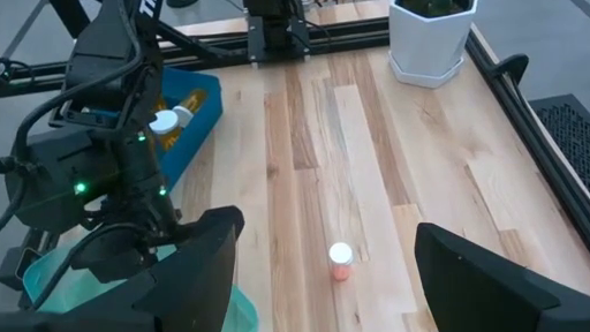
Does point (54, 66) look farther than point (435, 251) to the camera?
Yes

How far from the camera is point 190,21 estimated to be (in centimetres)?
245.6

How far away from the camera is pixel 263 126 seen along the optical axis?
2.197ft

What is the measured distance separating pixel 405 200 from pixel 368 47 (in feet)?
1.255

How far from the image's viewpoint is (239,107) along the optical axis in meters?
0.707

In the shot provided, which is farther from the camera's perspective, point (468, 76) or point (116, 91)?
point (468, 76)

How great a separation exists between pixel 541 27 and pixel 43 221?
2762 millimetres

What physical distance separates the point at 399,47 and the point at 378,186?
0.875 feet

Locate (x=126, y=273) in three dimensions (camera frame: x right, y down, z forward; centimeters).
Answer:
(-15.7, 10.0, 34.0)

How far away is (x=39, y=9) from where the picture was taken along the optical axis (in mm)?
2763

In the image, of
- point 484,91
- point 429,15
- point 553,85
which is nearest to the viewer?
point 429,15

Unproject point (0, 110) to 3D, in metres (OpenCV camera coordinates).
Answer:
(-1.741, -0.331, 2.138)

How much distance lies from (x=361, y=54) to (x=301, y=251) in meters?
0.456

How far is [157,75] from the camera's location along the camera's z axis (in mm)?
345

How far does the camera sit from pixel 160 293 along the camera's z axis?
0.214 ft

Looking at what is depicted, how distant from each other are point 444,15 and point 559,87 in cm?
175.2

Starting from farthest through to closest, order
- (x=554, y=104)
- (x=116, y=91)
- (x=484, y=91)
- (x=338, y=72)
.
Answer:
(x=554, y=104), (x=338, y=72), (x=484, y=91), (x=116, y=91)

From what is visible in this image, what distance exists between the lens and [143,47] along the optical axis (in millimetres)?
332

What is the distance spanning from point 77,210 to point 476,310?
305 millimetres

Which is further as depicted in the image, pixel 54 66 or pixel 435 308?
pixel 54 66

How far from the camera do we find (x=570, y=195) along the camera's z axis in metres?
0.511

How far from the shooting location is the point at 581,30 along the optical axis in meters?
2.224

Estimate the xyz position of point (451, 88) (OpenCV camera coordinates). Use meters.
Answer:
(0.286, -0.143, 0.689)
